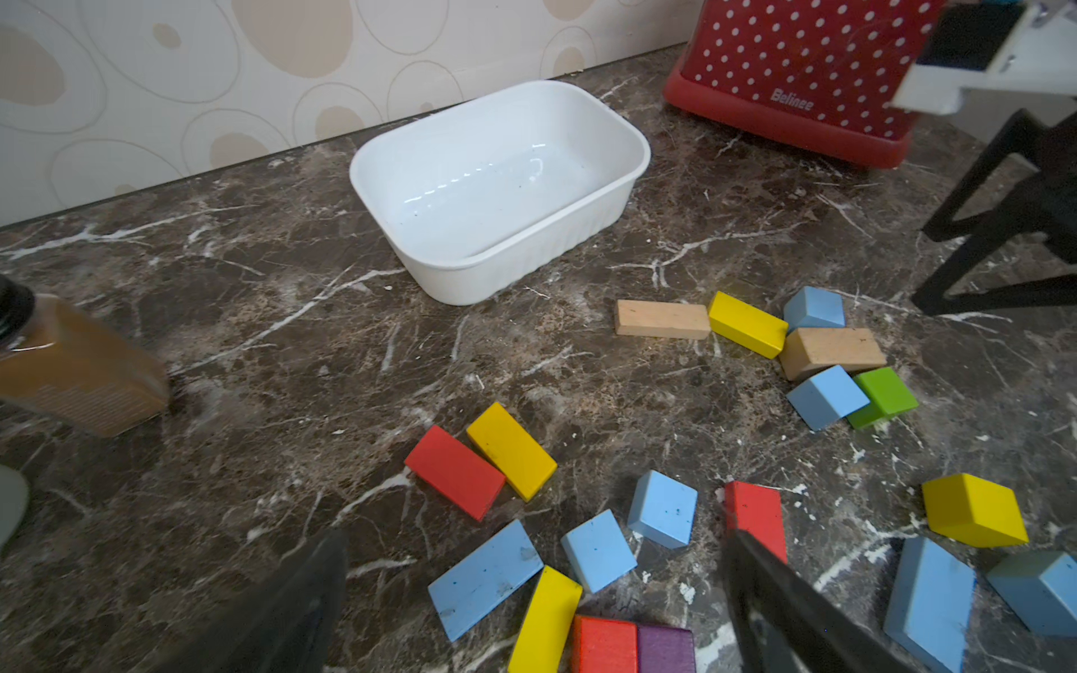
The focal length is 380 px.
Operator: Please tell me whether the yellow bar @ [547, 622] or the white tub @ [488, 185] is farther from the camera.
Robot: the white tub
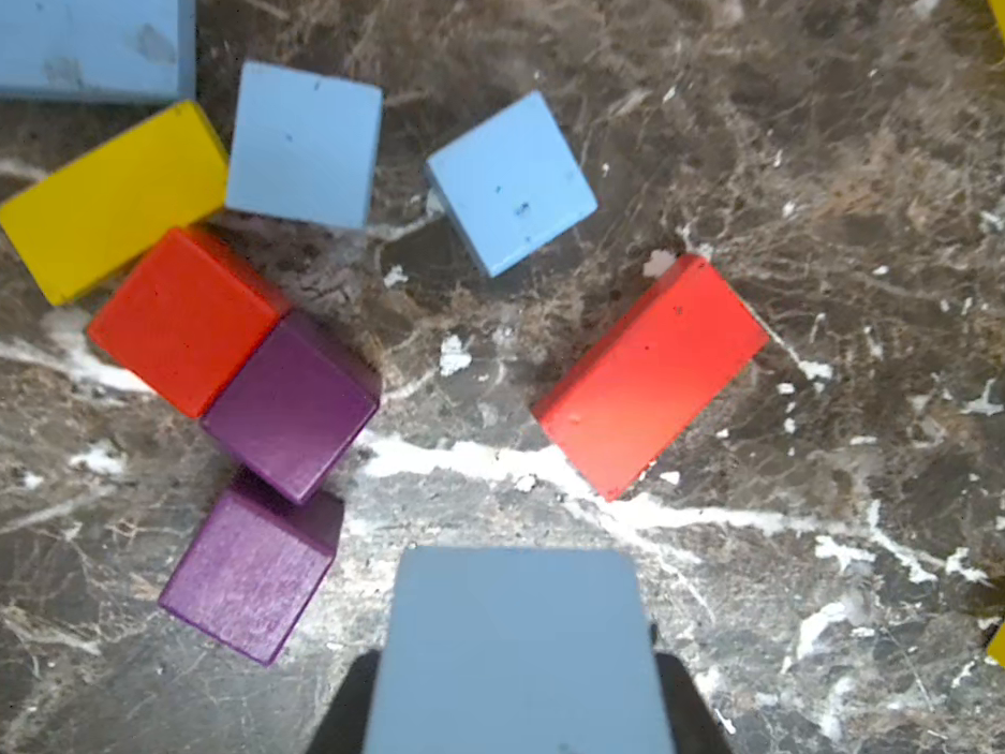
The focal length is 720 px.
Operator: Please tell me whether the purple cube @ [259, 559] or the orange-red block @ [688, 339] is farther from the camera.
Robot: the orange-red block
